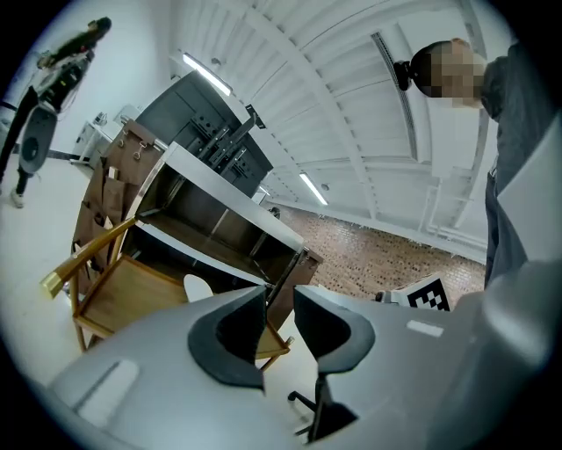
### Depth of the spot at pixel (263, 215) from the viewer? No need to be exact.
0.6 m

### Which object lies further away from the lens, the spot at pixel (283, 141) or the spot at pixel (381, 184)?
The spot at pixel (283, 141)

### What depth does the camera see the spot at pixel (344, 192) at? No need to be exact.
3.4 m

